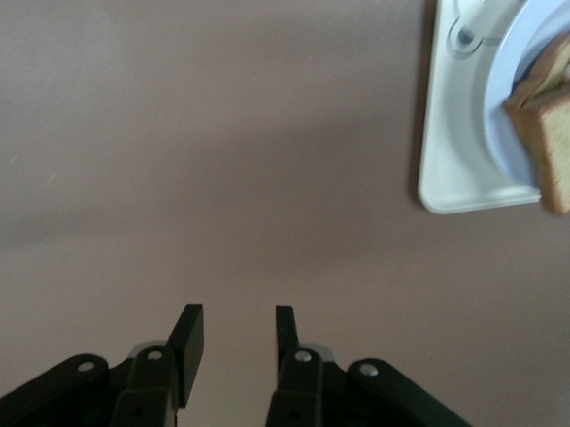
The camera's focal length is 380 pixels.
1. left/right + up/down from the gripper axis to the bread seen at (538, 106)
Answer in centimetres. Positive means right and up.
24.4, 12.6
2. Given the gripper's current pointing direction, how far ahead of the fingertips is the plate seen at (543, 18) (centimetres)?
19.7
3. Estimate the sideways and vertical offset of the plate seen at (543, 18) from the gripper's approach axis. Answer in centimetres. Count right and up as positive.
26.7, 21.0
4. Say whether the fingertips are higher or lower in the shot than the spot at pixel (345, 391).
higher
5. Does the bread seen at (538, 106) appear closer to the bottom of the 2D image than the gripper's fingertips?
no
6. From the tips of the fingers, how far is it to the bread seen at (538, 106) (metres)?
0.320
